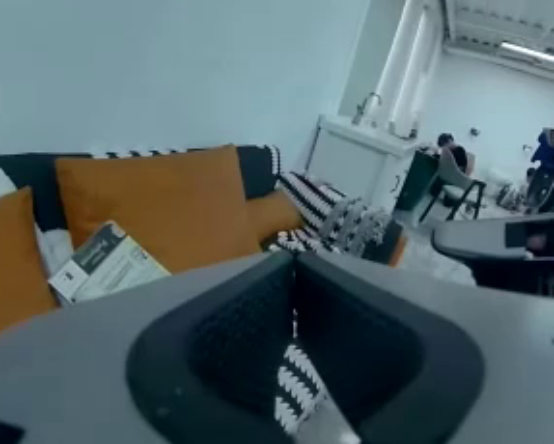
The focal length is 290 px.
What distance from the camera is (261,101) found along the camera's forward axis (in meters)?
1.071

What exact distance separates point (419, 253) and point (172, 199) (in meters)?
2.209

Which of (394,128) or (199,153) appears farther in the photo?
(394,128)

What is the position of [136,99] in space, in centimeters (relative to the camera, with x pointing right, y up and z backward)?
(-37.8, 29.9, -67.6)

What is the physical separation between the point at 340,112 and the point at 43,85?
1898 millimetres

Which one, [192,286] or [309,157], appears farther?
[309,157]

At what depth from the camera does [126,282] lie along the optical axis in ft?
1.839

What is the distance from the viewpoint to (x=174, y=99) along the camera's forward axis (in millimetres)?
768

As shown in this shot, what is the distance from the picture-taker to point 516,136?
388.5 centimetres

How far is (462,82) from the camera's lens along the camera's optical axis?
4.022 meters

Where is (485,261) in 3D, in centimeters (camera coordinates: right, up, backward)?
(15.5, -4.0, -20.4)

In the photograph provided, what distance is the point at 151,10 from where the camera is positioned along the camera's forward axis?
55.7 cm

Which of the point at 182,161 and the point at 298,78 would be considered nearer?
the point at 182,161

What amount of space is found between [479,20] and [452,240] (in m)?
4.910

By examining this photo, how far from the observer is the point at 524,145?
3.871 metres

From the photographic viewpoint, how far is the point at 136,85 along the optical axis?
2.144 ft

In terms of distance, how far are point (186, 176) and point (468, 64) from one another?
5.276m

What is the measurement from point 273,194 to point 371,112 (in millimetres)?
1178

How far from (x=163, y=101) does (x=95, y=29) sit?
276 mm

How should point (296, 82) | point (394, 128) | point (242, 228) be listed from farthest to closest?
point (394, 128) > point (296, 82) > point (242, 228)

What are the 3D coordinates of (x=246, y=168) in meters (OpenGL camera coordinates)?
(-0.115, 0.191, -1.069)

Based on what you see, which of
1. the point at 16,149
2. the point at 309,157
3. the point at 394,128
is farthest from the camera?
the point at 394,128

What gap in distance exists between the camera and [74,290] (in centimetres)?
49.5
